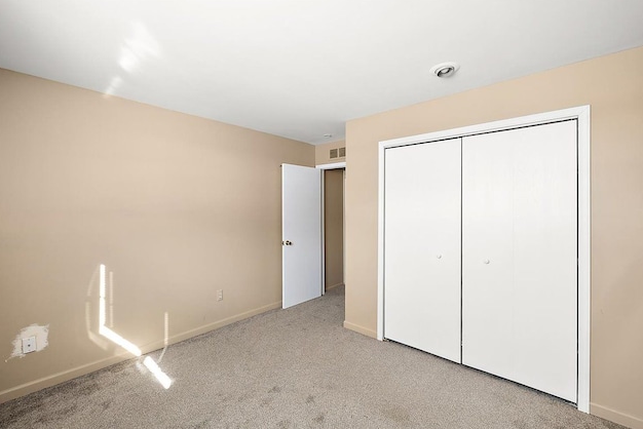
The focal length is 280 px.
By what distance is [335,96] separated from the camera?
8.32ft

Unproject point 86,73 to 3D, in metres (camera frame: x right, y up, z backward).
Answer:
(-1.75, 1.06, -2.08)

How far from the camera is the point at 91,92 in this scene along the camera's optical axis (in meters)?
2.38

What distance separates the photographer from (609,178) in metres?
1.82

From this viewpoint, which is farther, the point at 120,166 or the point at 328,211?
the point at 328,211

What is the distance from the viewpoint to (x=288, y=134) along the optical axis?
12.7 feet

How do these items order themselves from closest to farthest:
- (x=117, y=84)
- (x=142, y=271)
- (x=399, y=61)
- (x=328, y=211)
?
(x=399, y=61)
(x=117, y=84)
(x=142, y=271)
(x=328, y=211)

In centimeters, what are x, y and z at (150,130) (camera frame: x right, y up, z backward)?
(-168, 83, -274)

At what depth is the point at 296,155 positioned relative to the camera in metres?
4.19

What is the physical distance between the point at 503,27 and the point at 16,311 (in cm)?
374

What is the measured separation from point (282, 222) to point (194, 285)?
1.34 m

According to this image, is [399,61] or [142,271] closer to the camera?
[399,61]

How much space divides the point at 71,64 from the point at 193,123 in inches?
45.9

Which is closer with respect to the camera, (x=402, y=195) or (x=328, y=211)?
(x=402, y=195)

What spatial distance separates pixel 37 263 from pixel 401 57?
3.08 metres

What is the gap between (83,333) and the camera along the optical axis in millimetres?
2343

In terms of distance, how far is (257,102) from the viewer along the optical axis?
266cm

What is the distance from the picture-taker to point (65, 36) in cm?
163

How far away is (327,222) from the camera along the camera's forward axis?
4.67 metres

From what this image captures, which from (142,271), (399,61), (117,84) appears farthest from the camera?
(142,271)

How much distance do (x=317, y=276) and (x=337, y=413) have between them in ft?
8.30

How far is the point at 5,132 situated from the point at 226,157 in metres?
1.76

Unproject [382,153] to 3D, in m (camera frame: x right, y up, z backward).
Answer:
(0.64, 0.64, -2.92)
